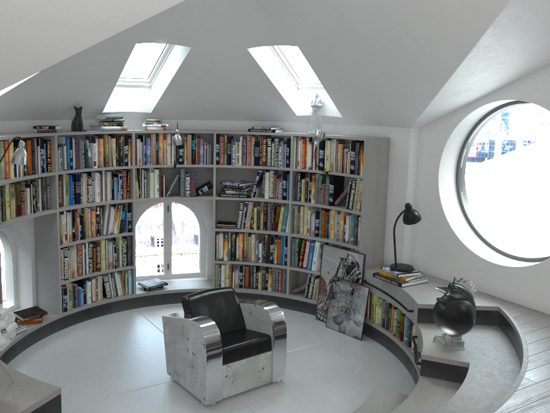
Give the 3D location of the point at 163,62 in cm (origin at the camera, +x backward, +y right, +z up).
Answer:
(-623, -121, 156)

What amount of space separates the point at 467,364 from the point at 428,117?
2.35 meters

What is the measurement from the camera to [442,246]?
586 centimetres

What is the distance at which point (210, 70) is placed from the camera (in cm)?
606

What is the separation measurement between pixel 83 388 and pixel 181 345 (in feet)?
2.96

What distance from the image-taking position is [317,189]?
653 cm

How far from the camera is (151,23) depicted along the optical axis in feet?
16.9

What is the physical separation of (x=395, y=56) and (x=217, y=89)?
2.34m

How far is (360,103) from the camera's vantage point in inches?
234

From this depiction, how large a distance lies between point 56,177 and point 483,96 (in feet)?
13.6

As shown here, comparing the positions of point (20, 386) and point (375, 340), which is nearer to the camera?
point (20, 386)

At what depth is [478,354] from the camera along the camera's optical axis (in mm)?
4569

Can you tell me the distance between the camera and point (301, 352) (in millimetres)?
5737

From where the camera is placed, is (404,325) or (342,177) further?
(342,177)

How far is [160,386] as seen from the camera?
4.96 meters

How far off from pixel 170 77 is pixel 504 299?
394 cm

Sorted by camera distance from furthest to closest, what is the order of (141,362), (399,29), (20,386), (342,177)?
(342,177)
(141,362)
(399,29)
(20,386)

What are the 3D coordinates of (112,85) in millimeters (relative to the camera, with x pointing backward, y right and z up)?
(-5886, -1676, 1247)

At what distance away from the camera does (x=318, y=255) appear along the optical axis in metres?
6.62

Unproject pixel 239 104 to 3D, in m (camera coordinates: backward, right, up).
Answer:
(-6.65, -0.41, 1.18)

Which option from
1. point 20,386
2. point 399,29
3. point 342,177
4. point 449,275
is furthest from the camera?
point 342,177

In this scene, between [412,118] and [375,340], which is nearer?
[412,118]

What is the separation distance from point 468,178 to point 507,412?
891 inches
